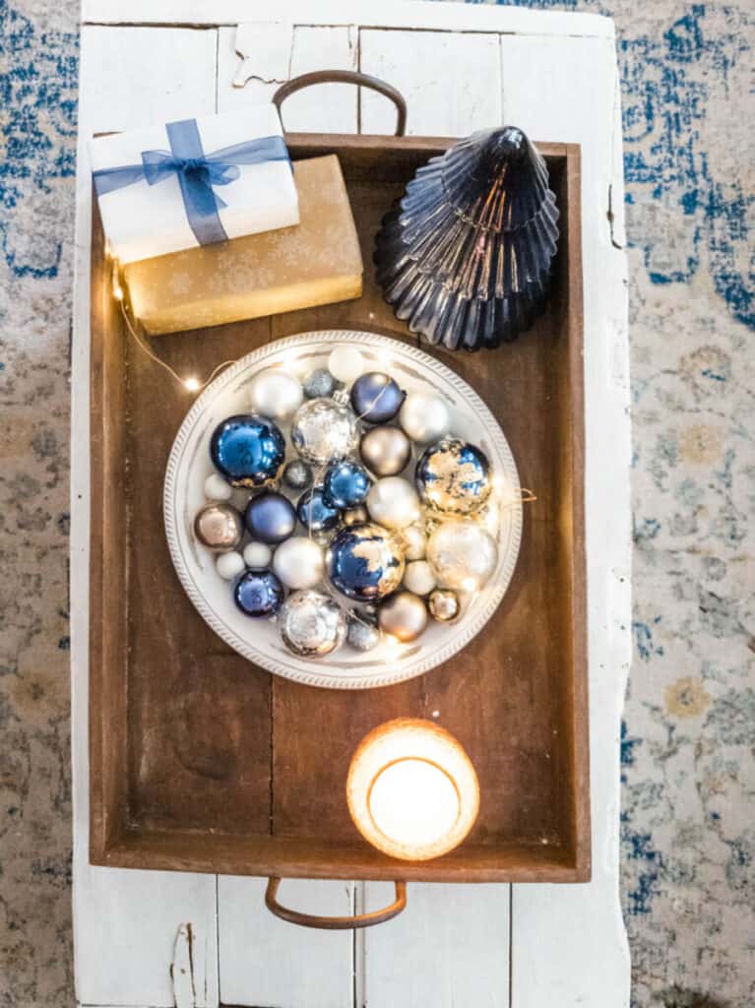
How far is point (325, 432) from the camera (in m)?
0.751
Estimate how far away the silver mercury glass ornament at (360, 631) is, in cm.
76.9
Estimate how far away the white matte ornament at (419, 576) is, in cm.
76.6
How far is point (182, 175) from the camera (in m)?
0.739
